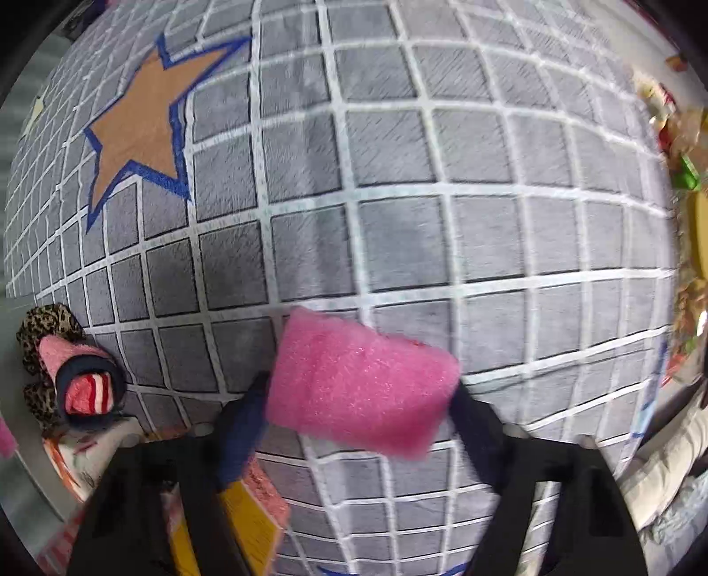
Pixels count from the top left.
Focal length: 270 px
Q1. Depth of the spot at <334, 536> from the viewer?
Options: 8 centimetres | 13 centimetres
A1. 13 centimetres

Q2. What's the z-distance of the grey checked mat at <398, 177> from the camera?
Options: 9 centimetres | 19 centimetres
A2. 9 centimetres

Q3. Are the camera and the spot at <565, 257> separated by more than 22 centimetres?
Options: Yes | No
A3. No

Q4. How far away from the viewer does the spot at <306, 105> sit?
Options: 15 centimetres | 9 centimetres
A4. 9 centimetres

Q5. Find the distance between the spot at <305, 367> and the camera.
Options: 19 centimetres | 9 centimetres | 2 centimetres | 5 centimetres
A5. 9 centimetres

